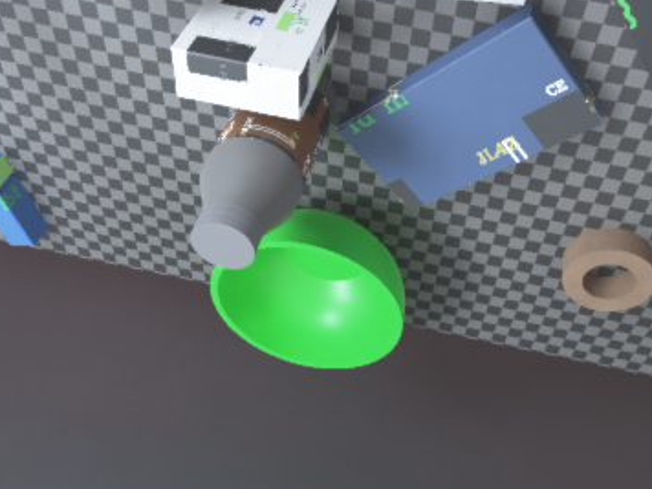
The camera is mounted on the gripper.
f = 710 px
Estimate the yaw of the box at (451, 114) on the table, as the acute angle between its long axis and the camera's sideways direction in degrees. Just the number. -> 43
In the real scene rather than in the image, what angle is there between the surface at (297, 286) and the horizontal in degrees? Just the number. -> 42
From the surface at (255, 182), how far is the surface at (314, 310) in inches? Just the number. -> 8
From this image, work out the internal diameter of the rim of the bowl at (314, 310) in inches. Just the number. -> 4
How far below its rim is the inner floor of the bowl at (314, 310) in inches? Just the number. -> 2
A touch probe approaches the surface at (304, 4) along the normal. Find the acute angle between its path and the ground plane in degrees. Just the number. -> 0
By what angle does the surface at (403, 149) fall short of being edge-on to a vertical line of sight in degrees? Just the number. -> 90
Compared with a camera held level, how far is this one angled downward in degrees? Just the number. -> 42
